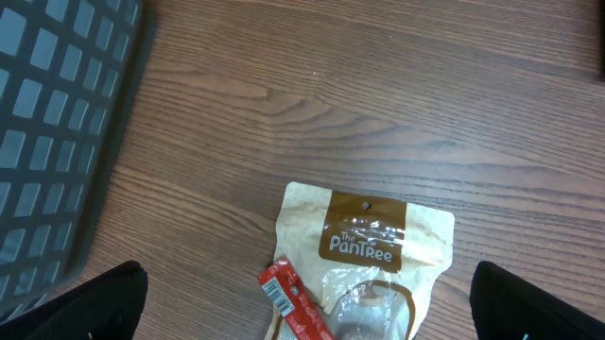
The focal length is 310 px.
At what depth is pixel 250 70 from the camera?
0.319 metres

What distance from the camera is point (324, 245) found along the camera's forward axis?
0.282m

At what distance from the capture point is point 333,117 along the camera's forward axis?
0.991ft

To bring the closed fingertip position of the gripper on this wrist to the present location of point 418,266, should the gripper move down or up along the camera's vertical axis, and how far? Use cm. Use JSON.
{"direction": "down", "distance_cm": 4.9}

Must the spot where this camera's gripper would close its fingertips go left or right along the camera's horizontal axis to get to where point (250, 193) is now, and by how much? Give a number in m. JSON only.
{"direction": "left", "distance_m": 0.051}

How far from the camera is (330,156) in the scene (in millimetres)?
299

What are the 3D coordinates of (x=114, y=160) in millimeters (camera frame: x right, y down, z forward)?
(-203, -12, 328)

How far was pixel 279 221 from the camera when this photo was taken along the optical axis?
299mm

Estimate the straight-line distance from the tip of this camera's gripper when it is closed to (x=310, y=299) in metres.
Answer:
0.195

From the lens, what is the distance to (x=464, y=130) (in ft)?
0.927

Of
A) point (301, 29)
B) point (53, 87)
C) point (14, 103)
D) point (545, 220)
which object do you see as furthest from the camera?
point (301, 29)

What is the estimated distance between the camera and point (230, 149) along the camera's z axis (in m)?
0.314

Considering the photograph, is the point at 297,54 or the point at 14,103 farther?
the point at 297,54

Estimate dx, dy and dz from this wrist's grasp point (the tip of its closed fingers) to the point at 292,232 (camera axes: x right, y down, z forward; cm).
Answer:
(-1.0, 2.5, 19.6)

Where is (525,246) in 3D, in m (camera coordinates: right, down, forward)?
(0.194, 0.066, 0.266)

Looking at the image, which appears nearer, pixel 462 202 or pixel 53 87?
pixel 53 87

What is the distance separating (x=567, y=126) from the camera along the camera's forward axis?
0.886 feet

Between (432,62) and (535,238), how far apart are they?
7.21 inches

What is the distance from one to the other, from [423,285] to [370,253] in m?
0.054

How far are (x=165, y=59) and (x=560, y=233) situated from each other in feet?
1.376

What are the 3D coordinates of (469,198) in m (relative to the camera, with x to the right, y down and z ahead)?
(0.150, 0.025, 0.276)

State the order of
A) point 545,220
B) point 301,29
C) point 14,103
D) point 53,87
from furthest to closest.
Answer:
point 301,29 → point 545,220 → point 53,87 → point 14,103

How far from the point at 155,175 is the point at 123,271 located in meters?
0.263

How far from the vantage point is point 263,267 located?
0.298 metres

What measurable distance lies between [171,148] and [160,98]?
0.058m

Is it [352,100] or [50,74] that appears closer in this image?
[50,74]

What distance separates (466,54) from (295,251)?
248mm
